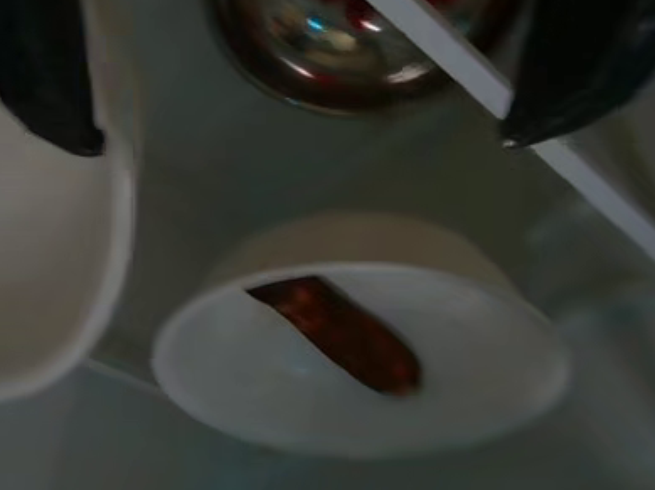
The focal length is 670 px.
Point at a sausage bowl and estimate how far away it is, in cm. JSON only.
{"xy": [359, 356], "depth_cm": 28.5}
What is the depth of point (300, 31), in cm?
39.3
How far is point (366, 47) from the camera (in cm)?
40.4
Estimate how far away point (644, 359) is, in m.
0.279
